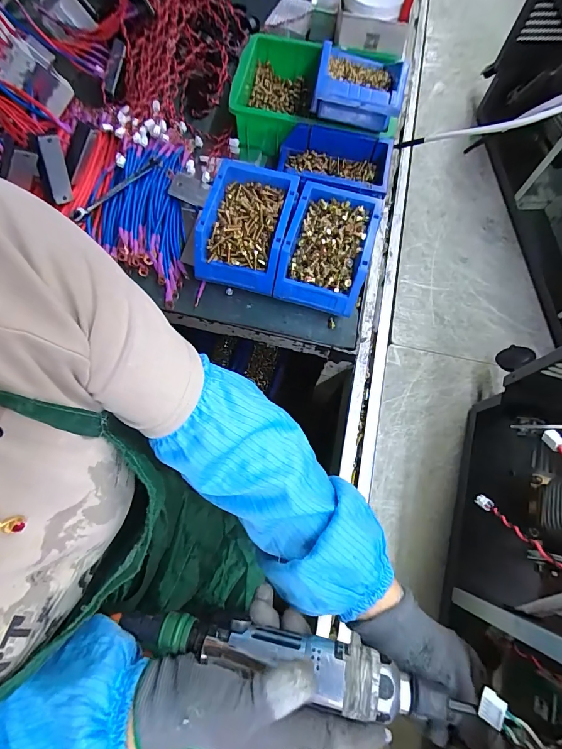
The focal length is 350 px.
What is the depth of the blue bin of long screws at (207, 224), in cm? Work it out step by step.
Edge pixels: (259, 166), (228, 287)
Real size ≈ 16.8 cm
Size in the image = √((259 − 228)² + (287 − 166)²) = 125 px
Depth = focal length × real size / size in the image = 350 × 16.8 / 125 = 47.0 cm
